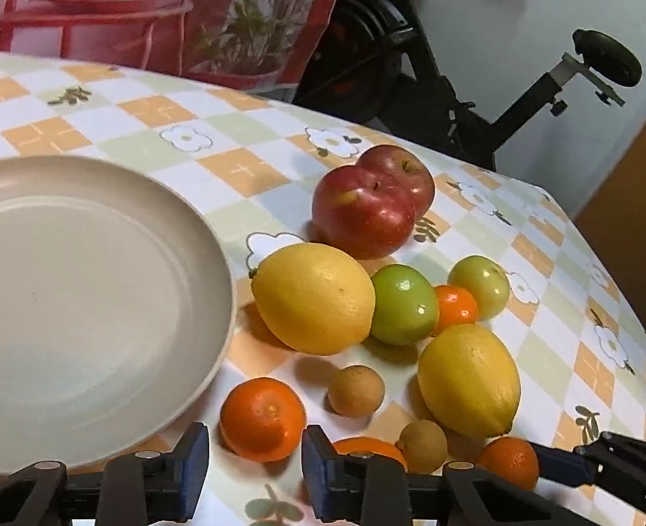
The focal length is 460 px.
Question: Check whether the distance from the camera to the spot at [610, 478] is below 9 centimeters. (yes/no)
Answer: No

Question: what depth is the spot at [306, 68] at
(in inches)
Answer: 56.2

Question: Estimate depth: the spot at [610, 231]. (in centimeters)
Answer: 82.7

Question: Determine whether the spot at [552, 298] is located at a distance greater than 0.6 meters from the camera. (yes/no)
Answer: No

